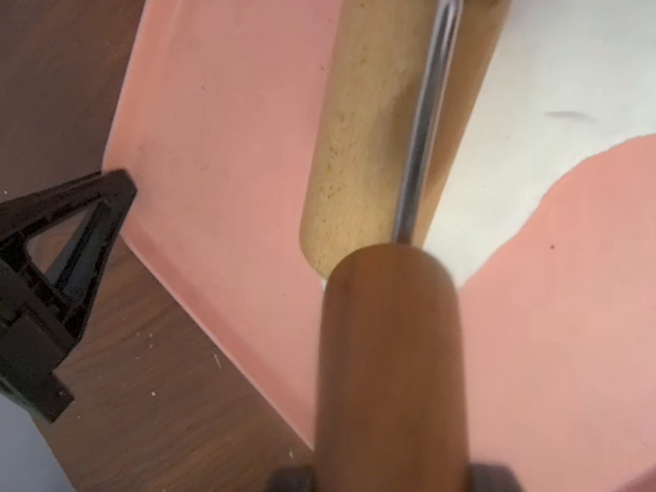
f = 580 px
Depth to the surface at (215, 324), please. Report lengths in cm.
32.9 cm

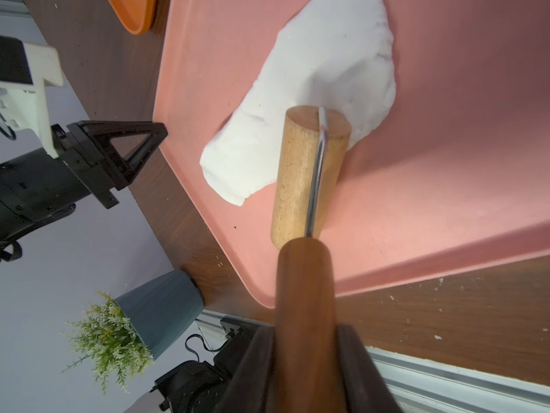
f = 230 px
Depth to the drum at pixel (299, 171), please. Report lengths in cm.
12.6 cm

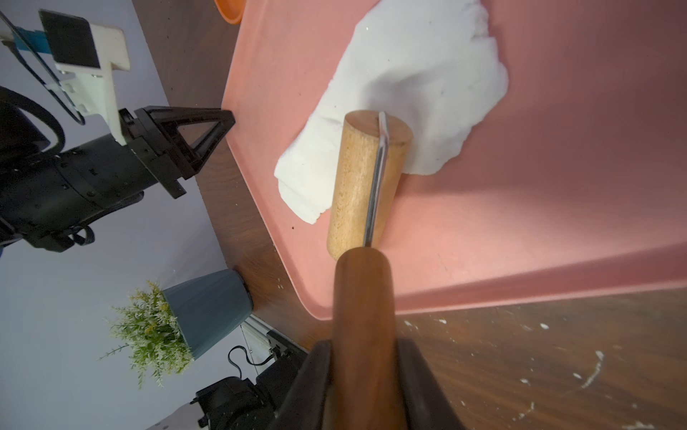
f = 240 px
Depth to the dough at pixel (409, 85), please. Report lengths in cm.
13.5 cm

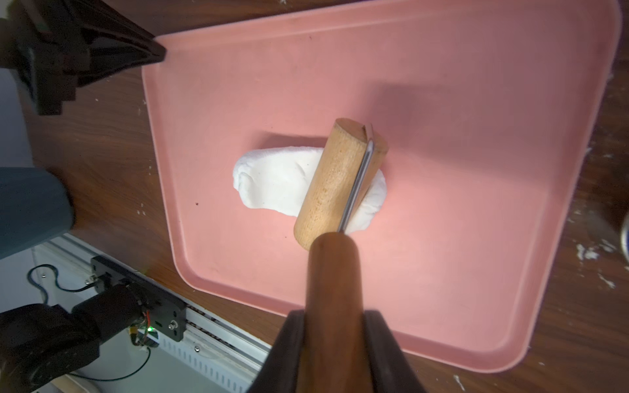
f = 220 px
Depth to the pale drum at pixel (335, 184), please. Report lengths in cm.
13.4 cm

